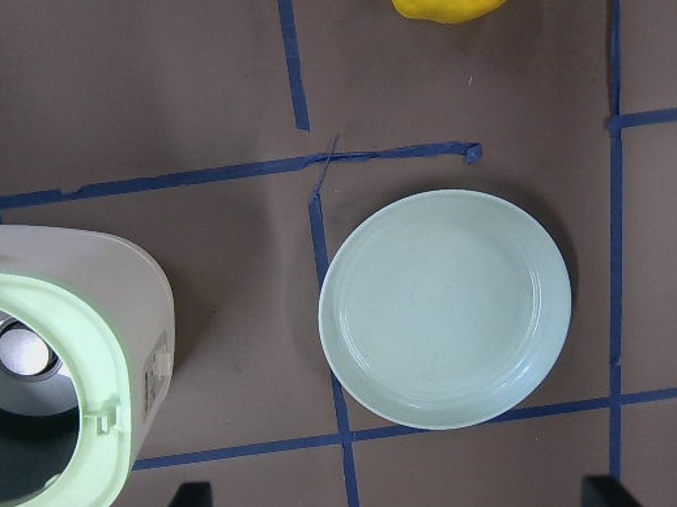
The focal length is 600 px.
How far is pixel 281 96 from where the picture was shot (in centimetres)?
45.3

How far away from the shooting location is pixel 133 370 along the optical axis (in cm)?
34.5

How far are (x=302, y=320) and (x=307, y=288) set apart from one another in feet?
0.093

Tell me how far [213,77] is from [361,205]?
14.5 cm

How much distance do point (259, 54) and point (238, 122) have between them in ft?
0.168

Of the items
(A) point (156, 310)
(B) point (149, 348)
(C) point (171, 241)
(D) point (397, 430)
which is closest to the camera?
(B) point (149, 348)

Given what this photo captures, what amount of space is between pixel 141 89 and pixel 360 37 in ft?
0.539

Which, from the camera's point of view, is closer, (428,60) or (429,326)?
(428,60)

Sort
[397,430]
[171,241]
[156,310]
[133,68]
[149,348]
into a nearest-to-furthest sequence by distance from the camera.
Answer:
[149,348] → [156,310] → [133,68] → [171,241] → [397,430]

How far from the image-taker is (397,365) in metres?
0.500

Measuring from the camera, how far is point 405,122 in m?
0.459

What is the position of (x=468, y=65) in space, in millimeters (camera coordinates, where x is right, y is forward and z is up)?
(97, 451, 139)

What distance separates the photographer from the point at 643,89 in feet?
1.501

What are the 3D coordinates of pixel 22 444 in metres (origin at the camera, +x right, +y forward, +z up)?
(-0.222, 0.425, -0.135)

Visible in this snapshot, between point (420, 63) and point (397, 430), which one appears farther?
point (397, 430)

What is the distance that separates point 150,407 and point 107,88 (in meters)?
0.232

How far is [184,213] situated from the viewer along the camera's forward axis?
1.550 ft

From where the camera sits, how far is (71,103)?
45.0cm

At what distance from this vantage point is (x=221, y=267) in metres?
0.484

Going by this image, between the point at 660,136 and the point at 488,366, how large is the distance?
227mm

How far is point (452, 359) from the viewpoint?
1.645ft

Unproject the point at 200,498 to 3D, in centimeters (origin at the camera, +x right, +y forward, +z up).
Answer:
(-3.1, 13.5, -5.5)

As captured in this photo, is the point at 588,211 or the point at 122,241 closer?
the point at 122,241
